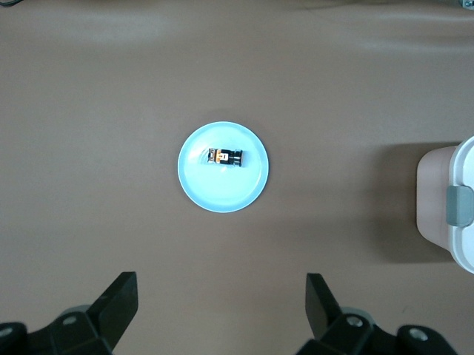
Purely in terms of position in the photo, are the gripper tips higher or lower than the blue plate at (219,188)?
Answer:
Lower.
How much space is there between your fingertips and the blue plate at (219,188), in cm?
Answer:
44.3 cm.
